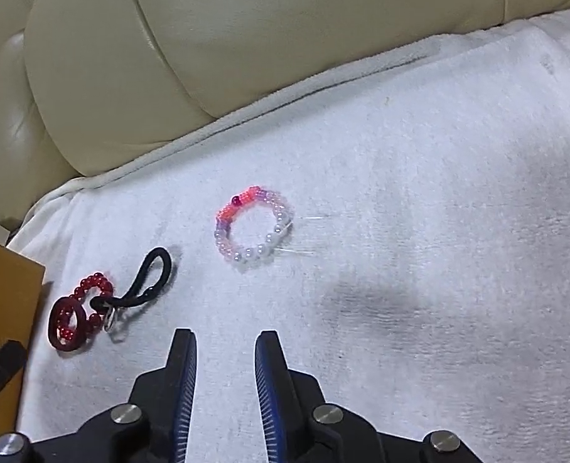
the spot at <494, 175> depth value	6.9 inches
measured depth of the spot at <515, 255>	6.0 inches
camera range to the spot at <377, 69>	10.3 inches
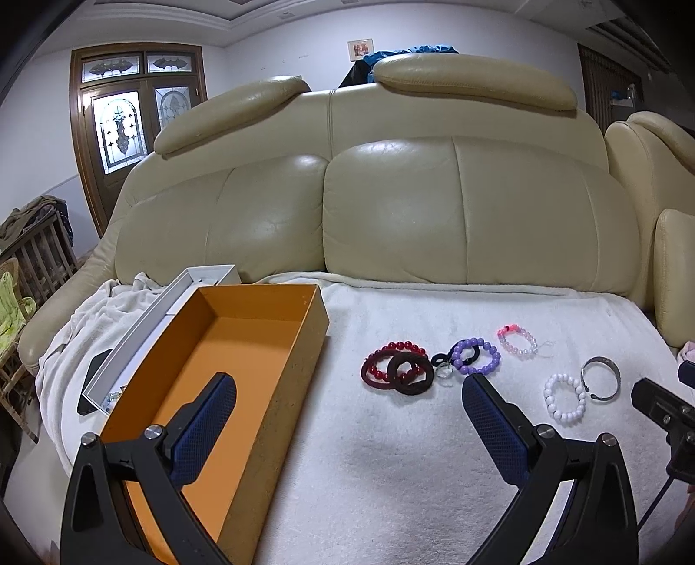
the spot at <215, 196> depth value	20.3 inches
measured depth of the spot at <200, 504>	6.6 inches
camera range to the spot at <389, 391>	10.0 inches
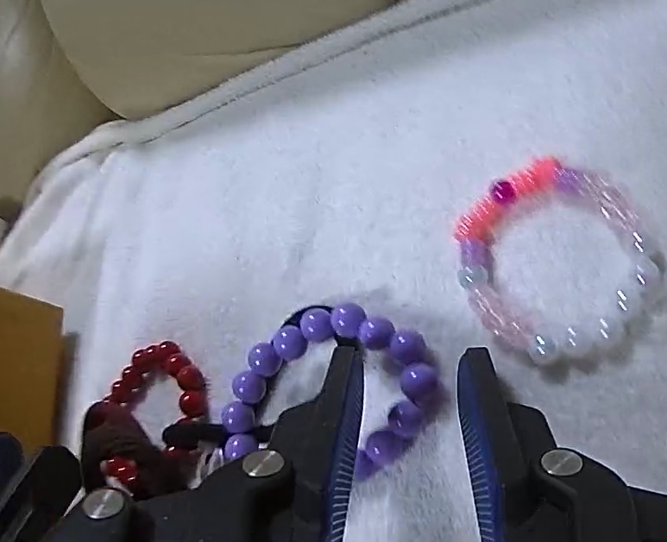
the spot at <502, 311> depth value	5.0 inches
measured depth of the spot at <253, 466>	3.3 inches
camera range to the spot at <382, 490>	5.0 inches
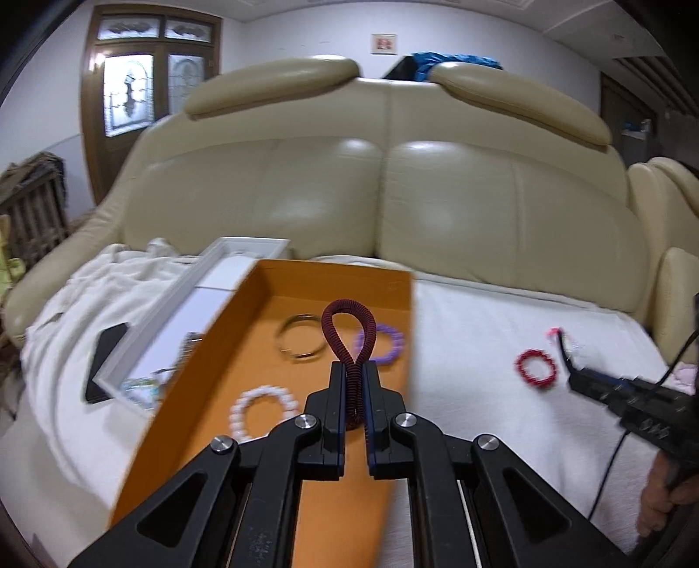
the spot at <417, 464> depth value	2.4 inches
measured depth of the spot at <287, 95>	20.2 inches
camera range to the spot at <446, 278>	16.8 inches
